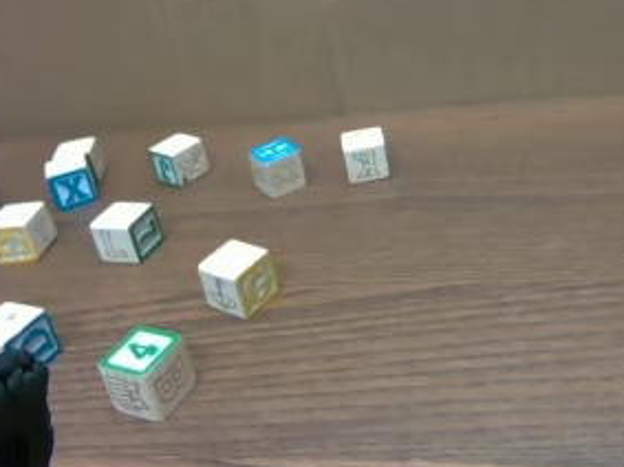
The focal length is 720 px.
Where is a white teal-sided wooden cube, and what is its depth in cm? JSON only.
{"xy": [146, 366], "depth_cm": 33.5}
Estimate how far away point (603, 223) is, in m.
0.448
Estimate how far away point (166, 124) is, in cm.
68.7
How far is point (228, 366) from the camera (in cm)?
37.1
